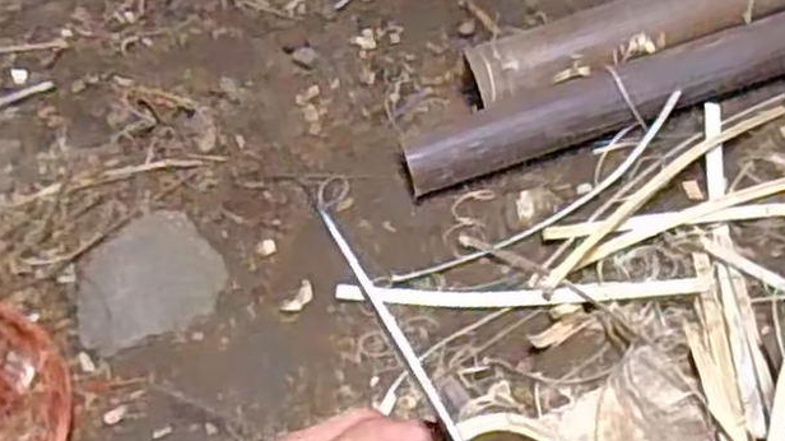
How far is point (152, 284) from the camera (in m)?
0.852
